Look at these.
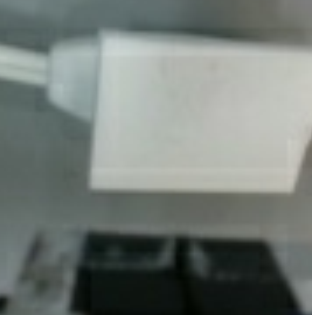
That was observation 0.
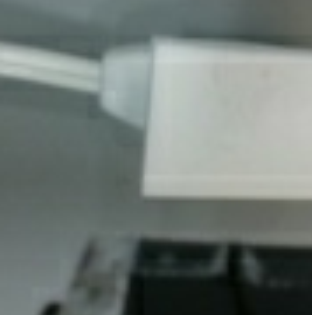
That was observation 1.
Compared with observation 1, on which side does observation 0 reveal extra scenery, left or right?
Right.

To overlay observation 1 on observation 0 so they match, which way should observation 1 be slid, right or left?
Left.

